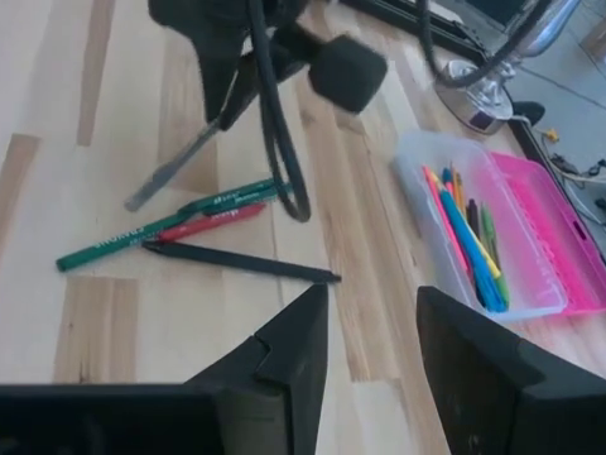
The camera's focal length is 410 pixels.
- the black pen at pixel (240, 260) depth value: 0.295 m
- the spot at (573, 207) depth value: 0.538 m
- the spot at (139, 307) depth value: 0.253 m
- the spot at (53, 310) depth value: 0.233 m
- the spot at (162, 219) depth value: 0.288 m
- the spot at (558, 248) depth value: 0.498 m
